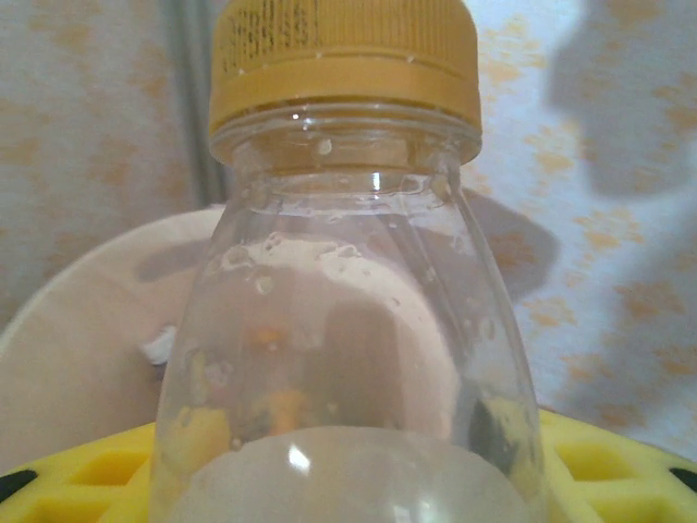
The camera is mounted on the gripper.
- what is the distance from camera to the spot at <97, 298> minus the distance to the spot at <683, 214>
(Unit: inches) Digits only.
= -2.3
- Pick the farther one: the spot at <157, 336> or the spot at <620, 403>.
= spot at <620, 403>
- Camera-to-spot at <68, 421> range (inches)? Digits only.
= 10.8
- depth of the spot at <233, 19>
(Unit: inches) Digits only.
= 3.0
